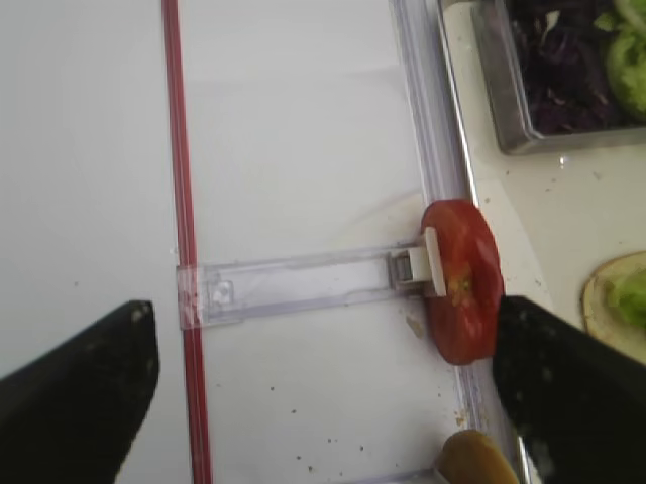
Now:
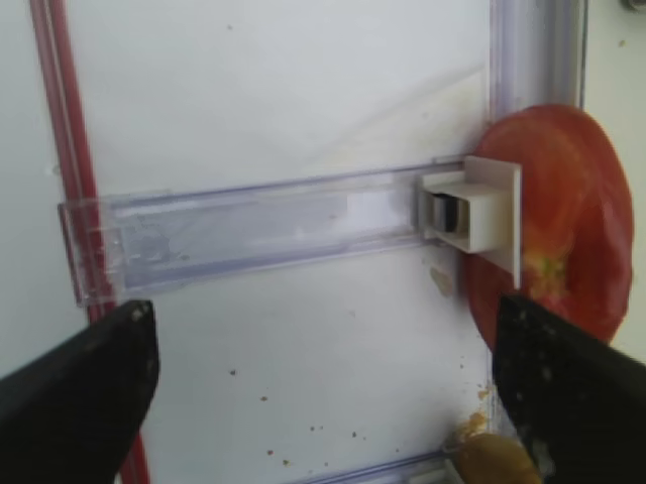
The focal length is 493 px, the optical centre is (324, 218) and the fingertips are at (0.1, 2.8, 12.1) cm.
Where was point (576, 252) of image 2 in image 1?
[472, 273]
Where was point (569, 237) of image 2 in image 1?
[466, 264]
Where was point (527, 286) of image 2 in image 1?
[451, 300]
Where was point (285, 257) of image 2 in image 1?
[308, 303]
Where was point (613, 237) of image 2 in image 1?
[486, 258]
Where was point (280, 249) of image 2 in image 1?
[304, 298]
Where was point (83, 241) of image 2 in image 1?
[186, 290]
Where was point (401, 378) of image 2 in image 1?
[393, 401]
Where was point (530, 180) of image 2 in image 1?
[441, 236]
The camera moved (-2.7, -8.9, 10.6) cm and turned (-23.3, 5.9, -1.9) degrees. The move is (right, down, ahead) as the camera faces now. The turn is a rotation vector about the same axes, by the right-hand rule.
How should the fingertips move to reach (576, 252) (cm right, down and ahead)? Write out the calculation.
Match in image 1: (472, 273)
Lens distortion: small
With the camera's turn undone = (472, 273) rotated by (23.3, -5.9, 1.9) degrees = (423, 73)
Disparity in y = 73 - 252 = -179 px
Pixels from centre = 73 - 218 = -145 px
Depth = (focal length · move down - pixels from centre · move ahead) / disparity = (493 · (-8.9) - (-145) · 10.6) / (-179) = (-4387.7 - (-1537)) / (-179) = -2850.7 / (-179) = 15.9 cm
Right of the camera = (x - centre x) · depth / focal length = (576 - 324) · 15.9 / 493 = 8.1 cm
Down from the camera = (y - centre y) · depth / focal length = (252 - 218) · 15.9 / 493 = 1.1 cm
Offset = (right, down, depth) - fingertips = (8.1, 1.1, 15.9) - (0.1, 2.8, 12.1) = (8.0, -1.7, 3.8) cm
Between the fingers? no
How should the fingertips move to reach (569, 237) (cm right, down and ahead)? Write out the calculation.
Match in image 1: (466, 264)
Lens distortion: small
With the camera's turn undone = (466, 264) rotated by (23.3, -5.9, 1.9) degrees = (419, 63)
Disparity in y = 63 - 237 = -174 px
Pixels from centre = 63 - 218 = -155 px
Depth = (focal length · move down - pixels from centre · move ahead) / disparity = (493 · (-8.9) - (-155) · 10.6) / (-174) = (-4387.7 - (-1643)) / (-174) = -2744.7 / (-174) = 15.8 cm
Right of the camera = (x - centre x) · depth / focal length = (569 - 324) · 15.8 / 493 = 7.9 cm
Down from the camera = (y - centre y) · depth / focal length = (237 - 218) · 15.8 / 493 = 0.6 cm
Offset = (right, down, depth) - fingertips = (7.9, 0.6, 15.8) - (0.1, 2.8, 12.1) = (7.8, -2.2, 3.7) cm
Between the fingers? no
